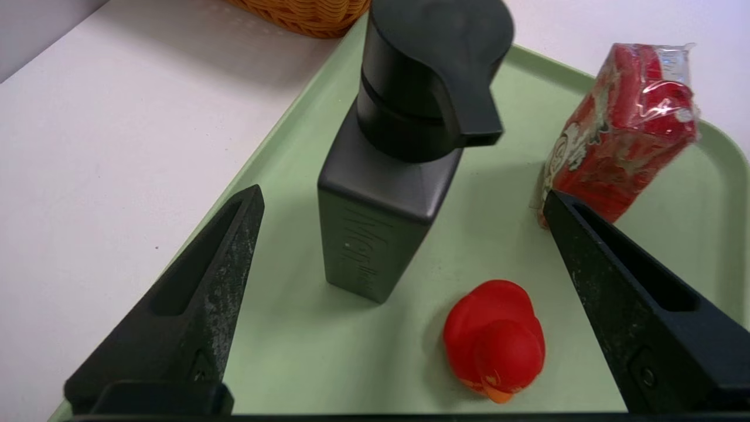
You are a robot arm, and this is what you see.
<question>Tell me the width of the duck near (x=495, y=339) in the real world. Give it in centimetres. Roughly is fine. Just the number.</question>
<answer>4</answer>
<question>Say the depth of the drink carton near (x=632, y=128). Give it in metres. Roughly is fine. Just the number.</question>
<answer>0.14</answer>
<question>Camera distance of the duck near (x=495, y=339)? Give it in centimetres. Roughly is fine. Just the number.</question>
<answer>15</answer>
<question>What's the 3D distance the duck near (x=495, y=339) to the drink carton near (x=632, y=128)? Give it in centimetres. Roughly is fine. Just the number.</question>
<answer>9</answer>
